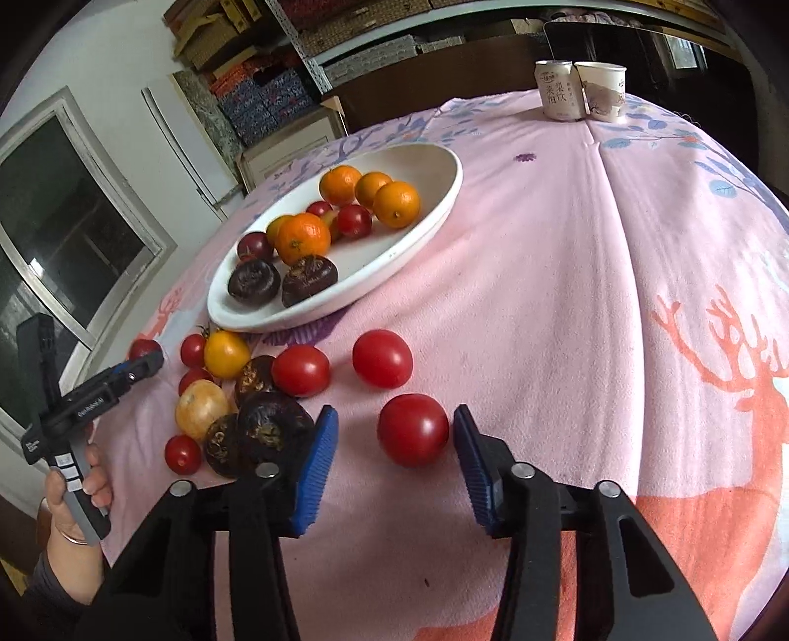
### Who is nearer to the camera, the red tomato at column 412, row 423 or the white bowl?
The red tomato

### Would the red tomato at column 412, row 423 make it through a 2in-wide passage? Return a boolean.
True

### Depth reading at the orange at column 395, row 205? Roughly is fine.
8in

